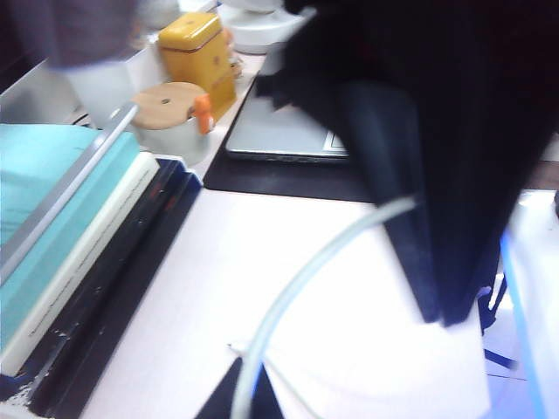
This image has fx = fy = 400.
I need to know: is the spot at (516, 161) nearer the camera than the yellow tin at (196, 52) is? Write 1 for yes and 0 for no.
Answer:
1
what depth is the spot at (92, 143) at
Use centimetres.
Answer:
41.3
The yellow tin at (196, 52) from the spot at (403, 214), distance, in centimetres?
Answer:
50.5
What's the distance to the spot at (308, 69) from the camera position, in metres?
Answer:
0.121
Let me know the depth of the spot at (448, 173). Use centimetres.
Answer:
9.3
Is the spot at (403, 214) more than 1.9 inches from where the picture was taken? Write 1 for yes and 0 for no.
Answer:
1
